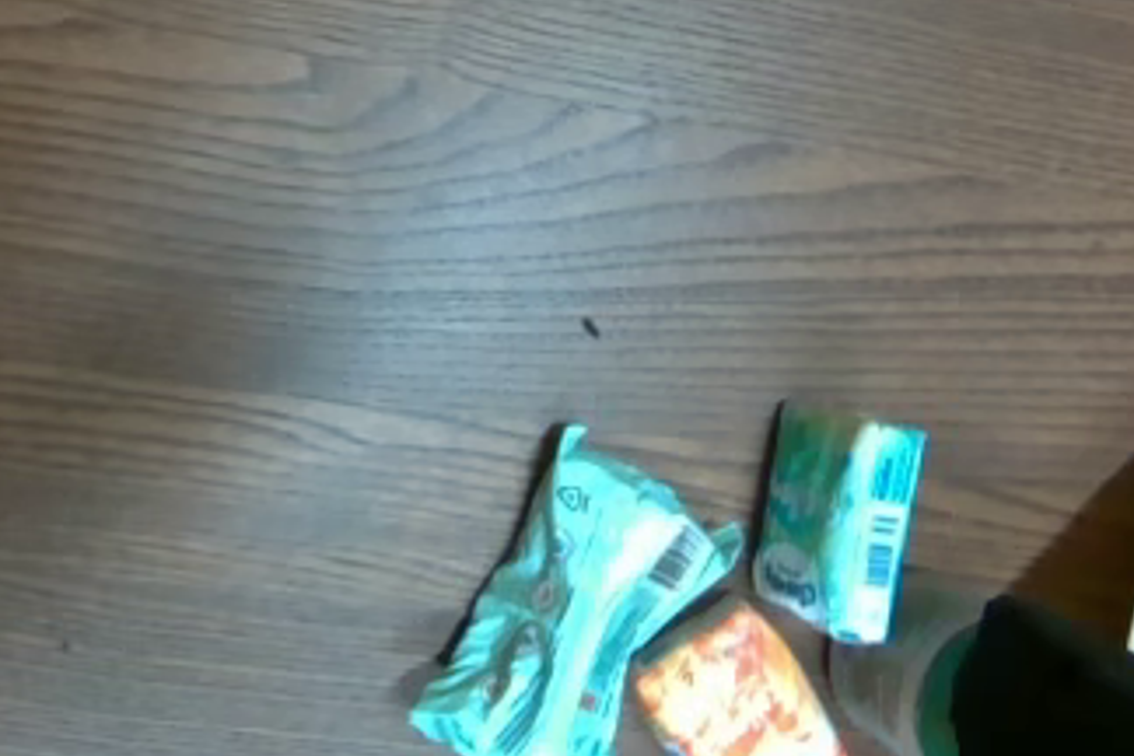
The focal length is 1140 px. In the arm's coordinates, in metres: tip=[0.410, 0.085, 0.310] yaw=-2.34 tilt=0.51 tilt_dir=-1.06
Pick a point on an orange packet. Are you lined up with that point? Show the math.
Orange packet: pixel (736, 715)
Going straight down, the gripper lands at: (256, 363)
Error right in the image ≈ 0.171 m
Error up in the image ≈ -0.124 m
Image right, in the arm's axes = (cos(yaw), sin(yaw)) = (cos(-2.34), sin(-2.34)) = (-0.696, -0.718)
Image up, in the arm's axes = (-sin(yaw), cos(yaw)) = (0.718, -0.696)
Move = error right * image right + error up * image up = 0.171 * (-0.696, -0.718) + (-0.124) * (0.718, -0.696) = (-0.208, -0.036) m
Target = tip + move = (0.410, 0.085) + (-0.208, -0.036) = (0.202, 0.049) m
Distance to move = sqrt((-0.208)^2 + (-0.036)^2) = 0.211 m
Lined up (within 0.02 m)? 0.211 >= 0.02, so no
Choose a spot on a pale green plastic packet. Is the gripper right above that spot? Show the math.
Pale green plastic packet: pixel (621, 558)
Going straight down, the gripper lands at: (256, 363)
Error right in the image ≈ 0.126 m
Error up in the image ≈ -0.066 m
Image right, in the arm's axes = (cos(yaw), sin(yaw)) = (cos(-2.34), sin(-2.34)) = (-0.696, -0.718)
Image up, in the arm's axes = (-sin(yaw), cos(yaw)) = (0.718, -0.696)
Move = error right * image right + error up * image up = 0.126 * (-0.696, -0.718) + (-0.066) * (0.718, -0.696) = (-0.135, -0.045) m
Target = tip + move = (0.410, 0.085) + (-0.135, -0.045) = (0.275, 0.040) m
Distance to move = sqrt((-0.135)^2 + (-0.045)^2) = 0.142 m
Lined up (within 0.02 m)? 0.142 >= 0.02, so no
